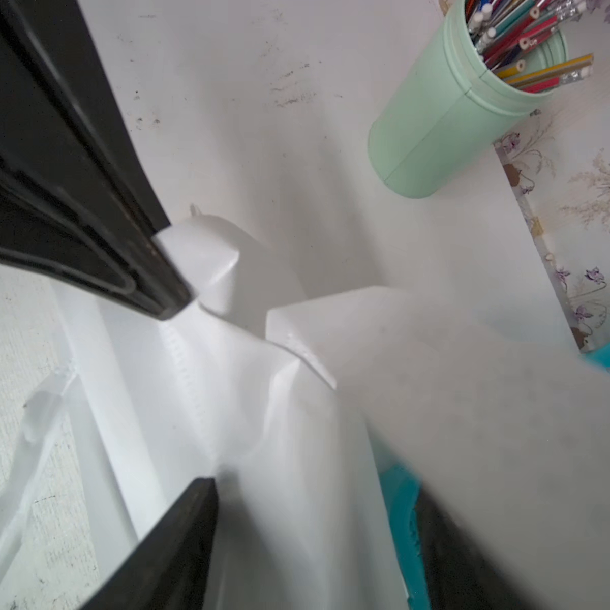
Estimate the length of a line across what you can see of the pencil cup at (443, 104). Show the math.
True span: about 14.3 cm
Opposite edges: (376, 171), (484, 65)
Span in the image = sqrt((484 - 376)^2 + (171 - 65)^2) = 151 px
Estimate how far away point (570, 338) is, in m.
0.43
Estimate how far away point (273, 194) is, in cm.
34.5
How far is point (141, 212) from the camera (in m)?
0.08
